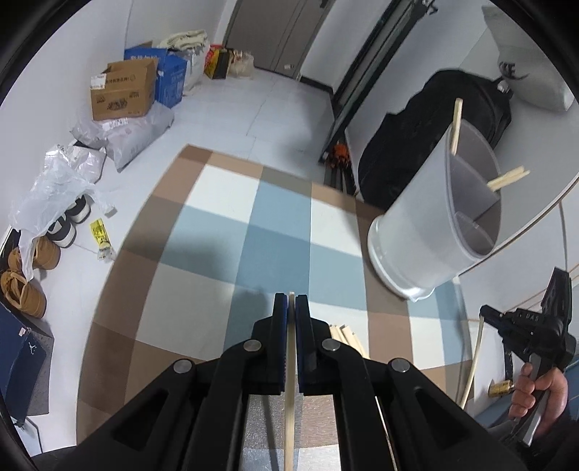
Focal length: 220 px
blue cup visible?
No

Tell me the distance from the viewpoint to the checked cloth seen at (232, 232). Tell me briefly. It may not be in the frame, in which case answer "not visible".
19.3 cm or so.

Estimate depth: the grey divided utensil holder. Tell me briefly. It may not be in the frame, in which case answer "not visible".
14.9 cm or so.

